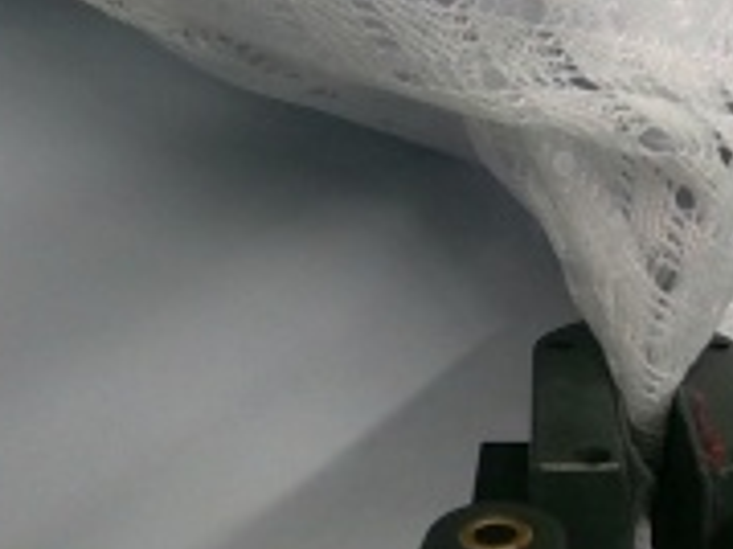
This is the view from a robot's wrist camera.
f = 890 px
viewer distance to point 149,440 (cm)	11
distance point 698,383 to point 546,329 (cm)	3
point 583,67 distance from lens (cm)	8
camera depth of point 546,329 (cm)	12
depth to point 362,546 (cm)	10
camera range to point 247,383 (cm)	11
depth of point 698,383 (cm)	8
